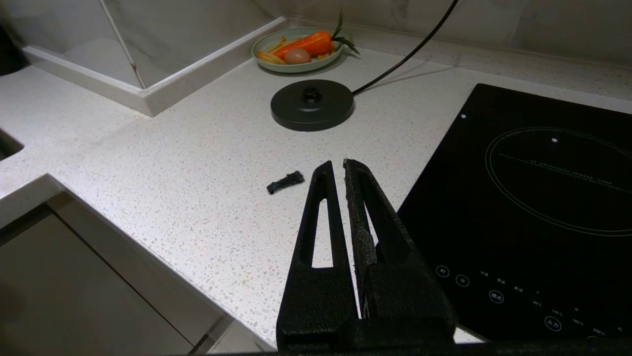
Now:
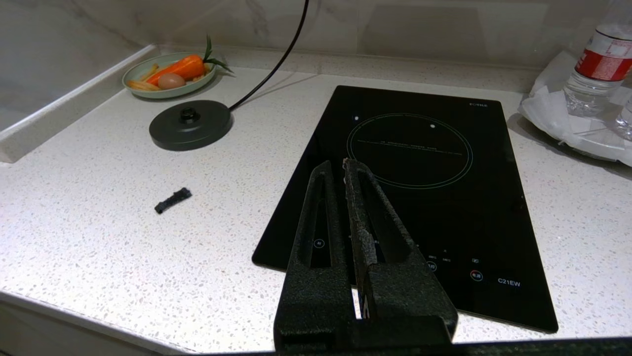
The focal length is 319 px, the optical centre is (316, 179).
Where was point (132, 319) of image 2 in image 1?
[234, 300]
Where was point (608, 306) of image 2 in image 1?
out of view
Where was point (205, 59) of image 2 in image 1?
[333, 37]
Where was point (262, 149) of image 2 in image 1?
[383, 144]
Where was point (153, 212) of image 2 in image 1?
[265, 191]
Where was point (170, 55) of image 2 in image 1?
[298, 28]
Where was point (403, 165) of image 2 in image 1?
[560, 197]
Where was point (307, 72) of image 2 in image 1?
[441, 63]
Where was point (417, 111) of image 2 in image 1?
[584, 129]
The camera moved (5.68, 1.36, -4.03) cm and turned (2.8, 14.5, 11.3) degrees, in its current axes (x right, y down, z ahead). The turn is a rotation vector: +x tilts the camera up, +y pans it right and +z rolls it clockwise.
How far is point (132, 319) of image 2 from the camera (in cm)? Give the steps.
Match in image 1: (234, 300)
Lens distortion: small
Without the rotation = (234, 300) rotated by (-2.8, -14.5, -11.3) degrees = (169, 355)
Disparity in x = 169 - 132 = 37 px
Pixels from centre = 169 - 316 = -147 px
Depth = (focal length * move right - pixels from centre * move ahead) / disparity = (319 * 5.68 - (-147) * (-4.03)) / 37 = (1811.92 - 592.41) / 37 = 1219.51 / 37 = 33.0 cm
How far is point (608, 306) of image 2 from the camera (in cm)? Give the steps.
Match in image 1: out of view, so can't triangulate
Depth ≈ 31.1 cm
